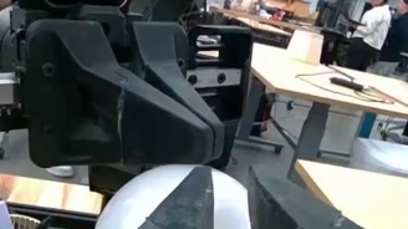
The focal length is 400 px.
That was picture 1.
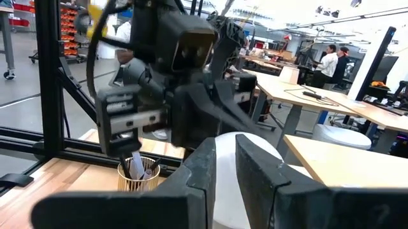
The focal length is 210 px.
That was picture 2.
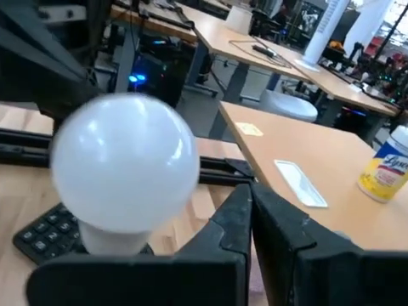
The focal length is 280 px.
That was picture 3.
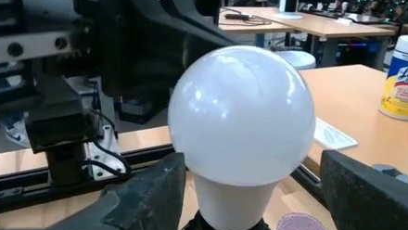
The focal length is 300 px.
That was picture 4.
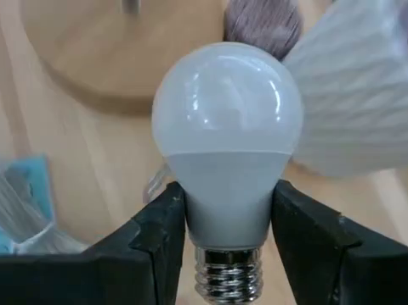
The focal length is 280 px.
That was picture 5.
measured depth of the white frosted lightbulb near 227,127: 0.083 metres.
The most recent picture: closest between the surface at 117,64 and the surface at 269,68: The surface at 269,68.
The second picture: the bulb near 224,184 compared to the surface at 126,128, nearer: The bulb near 224,184.
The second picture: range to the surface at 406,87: 2.948 metres.
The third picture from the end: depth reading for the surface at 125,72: 2.095 metres.
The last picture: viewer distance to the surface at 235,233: 0.092 metres.
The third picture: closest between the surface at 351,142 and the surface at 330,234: The surface at 330,234.
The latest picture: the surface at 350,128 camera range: 0.157 metres.
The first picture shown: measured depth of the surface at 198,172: 0.099 metres.
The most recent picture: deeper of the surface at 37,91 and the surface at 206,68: The surface at 37,91.
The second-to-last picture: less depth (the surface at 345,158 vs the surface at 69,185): The surface at 345,158.
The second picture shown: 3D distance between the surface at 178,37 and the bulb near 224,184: 0.124 metres.
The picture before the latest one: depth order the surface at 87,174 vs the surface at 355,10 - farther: The surface at 355,10.
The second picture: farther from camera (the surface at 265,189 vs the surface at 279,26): The surface at 279,26.
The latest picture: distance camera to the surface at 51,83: 0.206 metres.
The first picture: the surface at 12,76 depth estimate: 0.166 metres.
